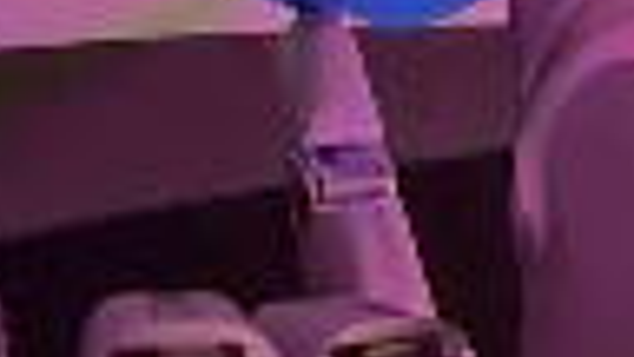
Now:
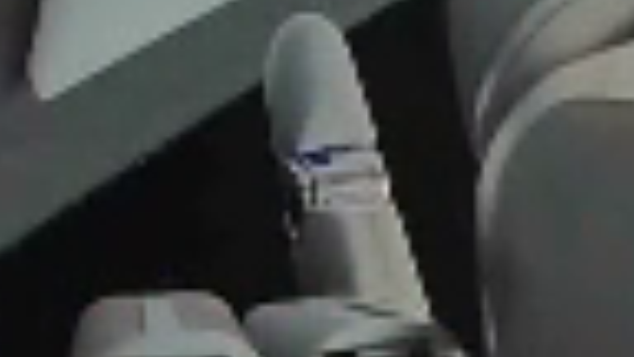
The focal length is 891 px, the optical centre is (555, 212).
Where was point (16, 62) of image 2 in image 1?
out of view
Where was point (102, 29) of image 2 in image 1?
out of view
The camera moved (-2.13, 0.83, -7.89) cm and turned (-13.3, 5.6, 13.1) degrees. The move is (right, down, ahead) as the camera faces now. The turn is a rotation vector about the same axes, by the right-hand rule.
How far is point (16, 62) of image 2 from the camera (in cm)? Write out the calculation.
In image 1: out of view, so can't triangulate
Estimated depth ≈ 16.4 cm
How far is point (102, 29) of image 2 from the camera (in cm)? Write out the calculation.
In image 1: out of view, so can't triangulate
Estimated depth ≈ 17.1 cm
